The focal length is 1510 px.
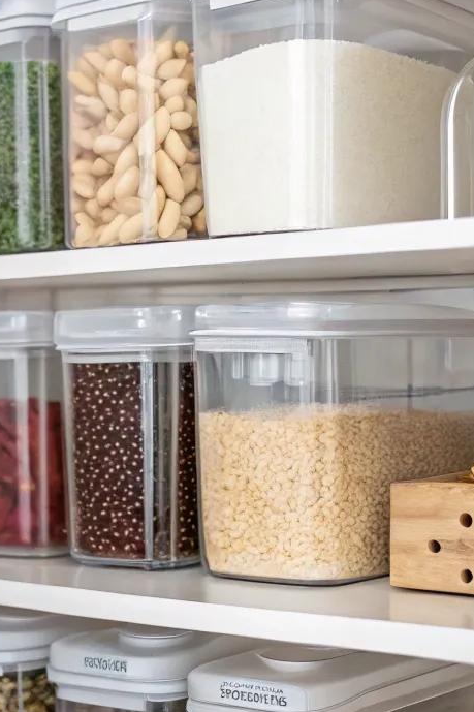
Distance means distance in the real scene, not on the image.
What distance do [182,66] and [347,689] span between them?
1.71 feet

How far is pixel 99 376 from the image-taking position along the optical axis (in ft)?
4.43

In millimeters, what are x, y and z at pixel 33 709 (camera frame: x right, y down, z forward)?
(-193, 336, 1416)

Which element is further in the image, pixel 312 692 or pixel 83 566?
pixel 83 566

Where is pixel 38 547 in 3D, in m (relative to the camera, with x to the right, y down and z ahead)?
(-0.19, 0.18, 1.43)

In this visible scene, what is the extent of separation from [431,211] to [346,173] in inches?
4.9

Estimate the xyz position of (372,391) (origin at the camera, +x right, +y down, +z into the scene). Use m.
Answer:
(0.11, 0.03, 1.23)

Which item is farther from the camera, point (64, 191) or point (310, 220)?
point (64, 191)

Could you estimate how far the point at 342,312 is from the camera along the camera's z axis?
121 cm

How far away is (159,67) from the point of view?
4.13ft

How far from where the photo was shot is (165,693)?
128 centimetres

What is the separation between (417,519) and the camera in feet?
3.77

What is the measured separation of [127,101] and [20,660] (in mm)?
524

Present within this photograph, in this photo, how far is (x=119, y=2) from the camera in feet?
4.17

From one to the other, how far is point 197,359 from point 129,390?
9cm

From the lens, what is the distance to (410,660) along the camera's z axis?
127 cm

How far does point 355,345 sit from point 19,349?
1.23ft

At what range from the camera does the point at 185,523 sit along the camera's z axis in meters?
1.34

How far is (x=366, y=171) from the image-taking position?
1.17 meters

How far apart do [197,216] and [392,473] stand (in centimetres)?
26
